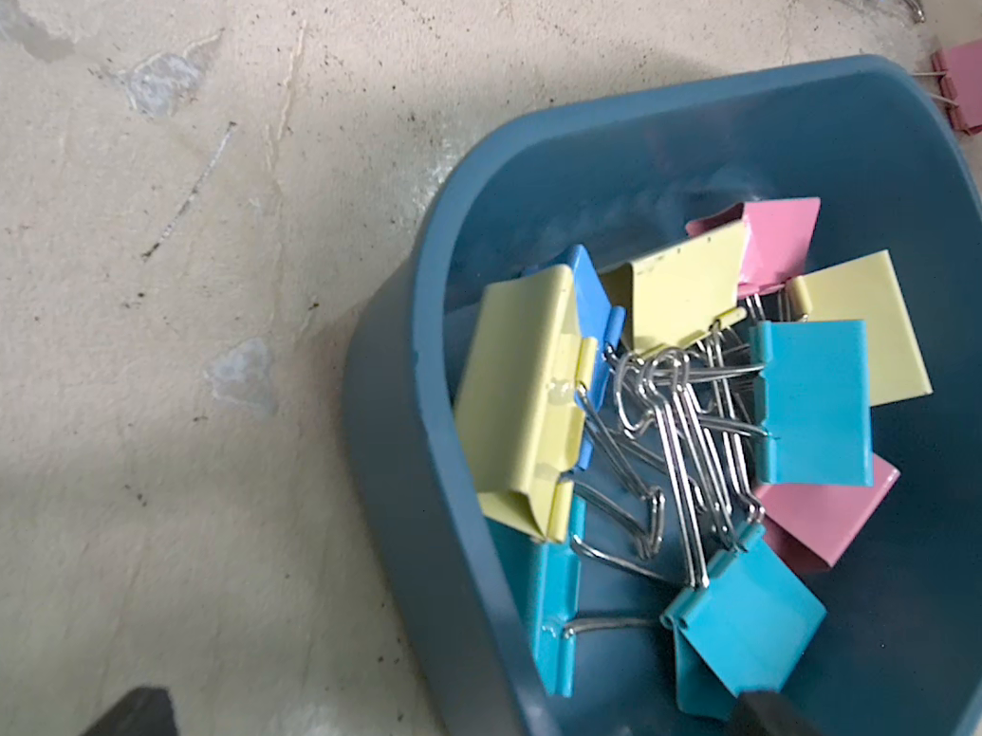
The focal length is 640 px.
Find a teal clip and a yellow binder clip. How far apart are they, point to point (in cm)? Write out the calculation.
Teal clip: pixel (745, 626), depth ~ 18.5 cm
Yellow binder clip: pixel (529, 361), depth ~ 14.2 cm
Offset across the image ~ 9.8 cm
Depth offset = 18.5 - 14.2 = 4.3 cm
Straight-line distance = sqrt(offset across the image**2 + depth offset**2) = sqrt(9.8**2 + 4.3**2) = 10.7 cm
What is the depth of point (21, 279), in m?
0.126
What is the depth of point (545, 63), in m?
0.211
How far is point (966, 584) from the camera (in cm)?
18.8
